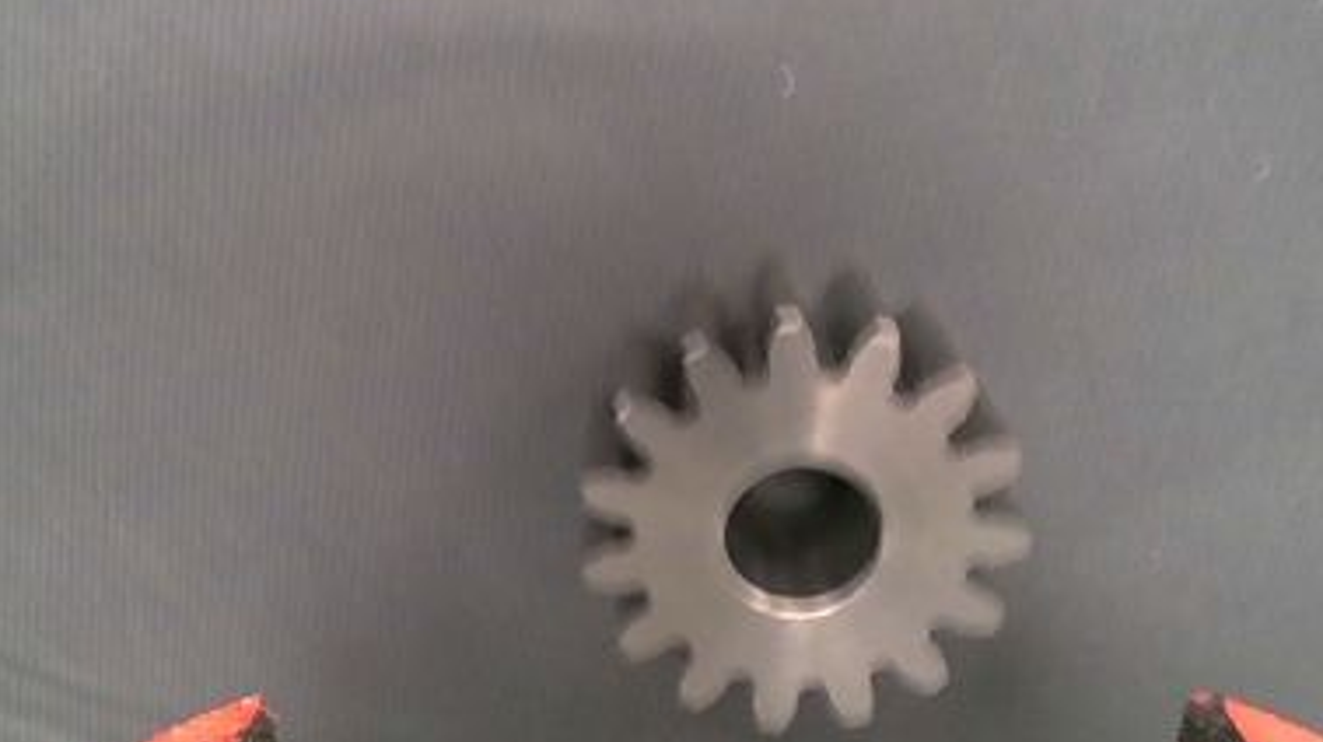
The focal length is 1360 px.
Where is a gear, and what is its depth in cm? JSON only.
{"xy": [799, 526], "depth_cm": 13.3}
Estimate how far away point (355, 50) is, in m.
0.134
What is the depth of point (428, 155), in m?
0.137
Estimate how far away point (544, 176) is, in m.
0.138
